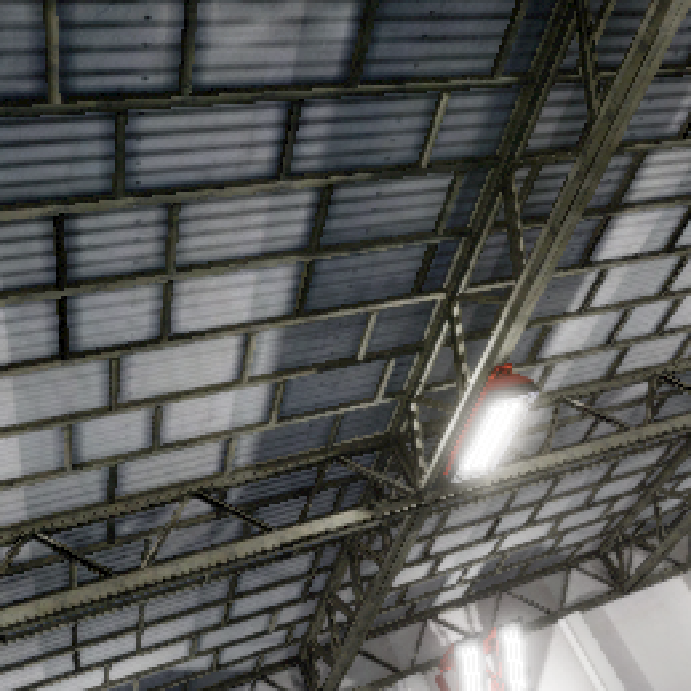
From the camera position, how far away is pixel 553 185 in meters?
9.12

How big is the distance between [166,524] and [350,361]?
291 centimetres

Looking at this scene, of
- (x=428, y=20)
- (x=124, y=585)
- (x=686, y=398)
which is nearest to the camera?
(x=428, y=20)

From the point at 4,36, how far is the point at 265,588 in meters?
10.5

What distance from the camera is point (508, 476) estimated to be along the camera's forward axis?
11.8 meters

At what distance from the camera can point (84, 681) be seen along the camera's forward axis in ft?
46.6

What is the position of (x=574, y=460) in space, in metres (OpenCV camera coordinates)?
(3.23, 1.56, 12.20)

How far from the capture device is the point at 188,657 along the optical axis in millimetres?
15130

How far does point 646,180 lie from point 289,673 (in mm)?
12079

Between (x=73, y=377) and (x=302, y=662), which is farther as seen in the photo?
(x=302, y=662)

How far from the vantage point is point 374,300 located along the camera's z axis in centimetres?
942

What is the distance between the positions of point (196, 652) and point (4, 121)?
11463 mm

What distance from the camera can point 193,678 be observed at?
15921mm

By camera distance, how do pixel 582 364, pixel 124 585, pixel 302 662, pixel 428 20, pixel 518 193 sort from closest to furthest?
pixel 428 20 → pixel 518 193 → pixel 124 585 → pixel 582 364 → pixel 302 662

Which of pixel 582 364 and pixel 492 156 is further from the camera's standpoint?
pixel 582 364

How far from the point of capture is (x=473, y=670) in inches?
678

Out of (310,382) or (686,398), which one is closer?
(310,382)

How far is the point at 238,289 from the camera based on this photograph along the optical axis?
838 cm

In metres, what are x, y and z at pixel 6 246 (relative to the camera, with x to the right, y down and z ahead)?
(-2.74, -0.82, 6.87)

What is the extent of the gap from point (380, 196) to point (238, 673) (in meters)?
11.9

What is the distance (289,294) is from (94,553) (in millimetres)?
4793

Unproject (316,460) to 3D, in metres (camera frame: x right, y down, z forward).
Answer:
(-0.38, 1.45, 11.31)

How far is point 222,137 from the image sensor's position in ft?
22.5
